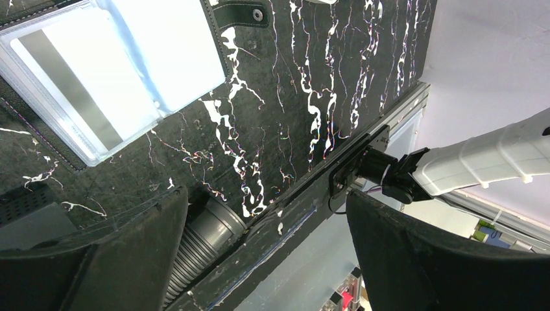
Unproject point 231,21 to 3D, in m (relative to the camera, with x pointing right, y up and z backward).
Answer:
(-0.034, 0.123, -0.251)

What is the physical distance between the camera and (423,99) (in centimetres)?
69.5

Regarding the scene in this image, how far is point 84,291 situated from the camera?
67 mm

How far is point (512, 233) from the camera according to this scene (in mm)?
694

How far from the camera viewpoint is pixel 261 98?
1.041ft

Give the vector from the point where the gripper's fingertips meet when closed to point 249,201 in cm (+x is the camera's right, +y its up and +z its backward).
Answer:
(-2.5, -4.0, -22.7)

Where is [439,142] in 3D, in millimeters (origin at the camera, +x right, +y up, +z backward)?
(452, 43, -742)

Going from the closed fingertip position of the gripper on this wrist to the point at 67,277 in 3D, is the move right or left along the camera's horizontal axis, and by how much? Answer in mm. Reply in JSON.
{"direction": "left", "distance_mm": 42}

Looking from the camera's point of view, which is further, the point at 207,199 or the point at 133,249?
the point at 207,199

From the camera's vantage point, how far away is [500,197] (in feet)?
2.28

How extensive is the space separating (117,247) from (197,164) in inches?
8.36

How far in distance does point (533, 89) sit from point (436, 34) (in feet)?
0.69

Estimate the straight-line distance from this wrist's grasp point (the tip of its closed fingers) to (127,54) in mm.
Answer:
141

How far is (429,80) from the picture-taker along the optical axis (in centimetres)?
66.5

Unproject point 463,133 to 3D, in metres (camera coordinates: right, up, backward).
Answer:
(0.476, 0.060, -0.683)

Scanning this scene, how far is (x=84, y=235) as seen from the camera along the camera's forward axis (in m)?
0.08

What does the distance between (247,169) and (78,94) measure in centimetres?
20.1

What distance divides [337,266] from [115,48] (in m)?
0.74

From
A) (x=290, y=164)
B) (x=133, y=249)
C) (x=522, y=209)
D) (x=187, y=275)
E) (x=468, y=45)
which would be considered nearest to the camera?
(x=133, y=249)

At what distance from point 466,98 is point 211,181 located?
62.7cm

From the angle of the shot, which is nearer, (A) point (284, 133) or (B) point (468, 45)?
(A) point (284, 133)

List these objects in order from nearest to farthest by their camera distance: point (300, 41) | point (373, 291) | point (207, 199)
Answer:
point (373, 291)
point (207, 199)
point (300, 41)

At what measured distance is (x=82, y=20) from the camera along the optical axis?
0.17 m

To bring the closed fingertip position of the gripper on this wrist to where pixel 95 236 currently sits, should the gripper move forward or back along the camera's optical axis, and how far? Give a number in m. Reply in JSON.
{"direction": "back", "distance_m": 0.068}

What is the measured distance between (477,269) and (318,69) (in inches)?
13.58

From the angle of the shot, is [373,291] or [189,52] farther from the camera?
[189,52]

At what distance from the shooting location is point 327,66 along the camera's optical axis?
0.38m
